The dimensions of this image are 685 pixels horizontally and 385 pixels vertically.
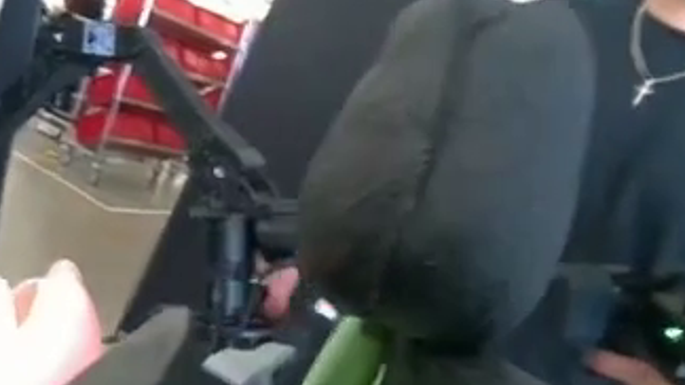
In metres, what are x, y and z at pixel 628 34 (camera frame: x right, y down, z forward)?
(0.259, -0.144, 0.685)

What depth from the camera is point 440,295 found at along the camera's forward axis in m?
0.087

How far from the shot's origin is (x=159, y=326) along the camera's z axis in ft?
0.309

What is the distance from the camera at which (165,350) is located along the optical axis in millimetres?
83

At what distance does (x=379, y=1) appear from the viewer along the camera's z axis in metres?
1.999

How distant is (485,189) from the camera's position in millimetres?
88

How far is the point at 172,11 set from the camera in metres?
3.591

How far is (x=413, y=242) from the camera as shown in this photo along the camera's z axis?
86mm

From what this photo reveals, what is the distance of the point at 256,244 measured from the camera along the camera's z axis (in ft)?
1.960

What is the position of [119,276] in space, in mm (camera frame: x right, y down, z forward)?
(-1139, 425, 3357)

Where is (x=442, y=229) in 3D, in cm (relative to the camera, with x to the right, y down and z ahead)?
(1.2, 0.5, 8.6)

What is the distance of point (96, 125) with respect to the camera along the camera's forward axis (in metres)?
4.469

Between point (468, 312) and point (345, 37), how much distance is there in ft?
6.316
